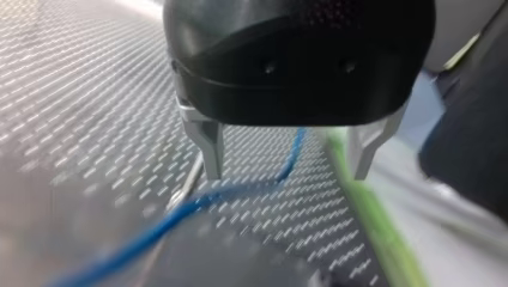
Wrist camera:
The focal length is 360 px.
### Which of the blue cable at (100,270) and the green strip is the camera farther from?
The green strip.

